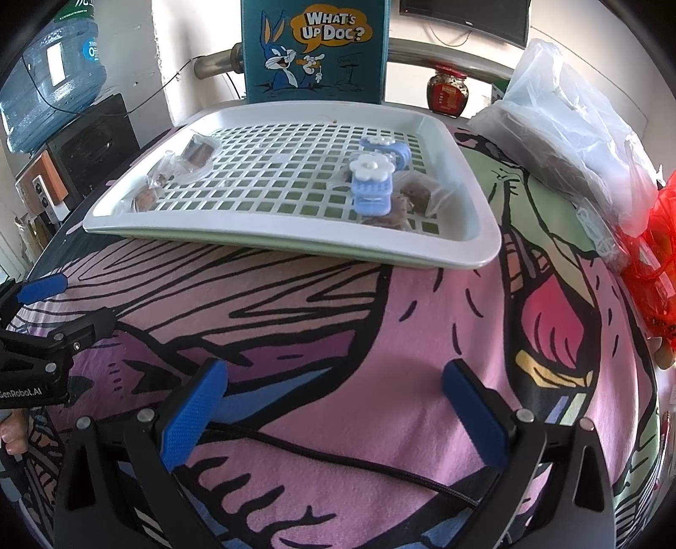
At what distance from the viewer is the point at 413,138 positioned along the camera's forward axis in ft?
0.826

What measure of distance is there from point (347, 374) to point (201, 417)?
0.065 meters

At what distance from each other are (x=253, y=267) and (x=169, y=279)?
0.060 m

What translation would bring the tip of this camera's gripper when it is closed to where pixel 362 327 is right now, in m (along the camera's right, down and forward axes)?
(0.013, -0.016, -0.003)

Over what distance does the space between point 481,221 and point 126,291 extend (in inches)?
9.13

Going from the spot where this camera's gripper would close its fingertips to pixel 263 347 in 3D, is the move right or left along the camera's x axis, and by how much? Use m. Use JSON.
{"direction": "left", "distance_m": 0.036}

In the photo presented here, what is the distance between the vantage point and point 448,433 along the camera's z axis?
0.304 ft

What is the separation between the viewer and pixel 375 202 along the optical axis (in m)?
0.126

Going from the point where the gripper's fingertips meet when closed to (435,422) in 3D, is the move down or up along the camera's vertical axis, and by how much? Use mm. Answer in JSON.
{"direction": "down", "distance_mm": 24}

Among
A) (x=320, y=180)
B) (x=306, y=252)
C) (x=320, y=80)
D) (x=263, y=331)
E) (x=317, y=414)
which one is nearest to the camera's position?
(x=317, y=414)

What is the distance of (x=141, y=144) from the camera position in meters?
0.398

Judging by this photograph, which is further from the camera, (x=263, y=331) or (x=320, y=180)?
(x=320, y=180)

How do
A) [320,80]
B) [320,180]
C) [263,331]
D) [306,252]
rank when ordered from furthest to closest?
[320,80]
[320,180]
[306,252]
[263,331]

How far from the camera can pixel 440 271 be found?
0.481 ft

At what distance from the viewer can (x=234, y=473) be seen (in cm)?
8.2

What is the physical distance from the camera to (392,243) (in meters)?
0.111

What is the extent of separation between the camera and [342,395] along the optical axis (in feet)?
0.348

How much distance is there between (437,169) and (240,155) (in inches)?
7.39

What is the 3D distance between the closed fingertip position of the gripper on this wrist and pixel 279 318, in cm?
3.6

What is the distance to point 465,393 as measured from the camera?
83mm

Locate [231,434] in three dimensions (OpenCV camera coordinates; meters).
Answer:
(-0.045, 0.065, 0.093)

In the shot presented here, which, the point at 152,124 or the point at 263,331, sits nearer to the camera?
the point at 263,331

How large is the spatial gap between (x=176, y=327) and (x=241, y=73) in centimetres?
58.1

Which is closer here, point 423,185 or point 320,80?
point 423,185

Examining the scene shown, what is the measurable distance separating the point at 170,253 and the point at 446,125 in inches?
15.47

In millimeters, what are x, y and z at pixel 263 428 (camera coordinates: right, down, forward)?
(-31, 61, 96)

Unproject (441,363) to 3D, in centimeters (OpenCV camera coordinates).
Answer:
(5.1, 3.8, 11.3)
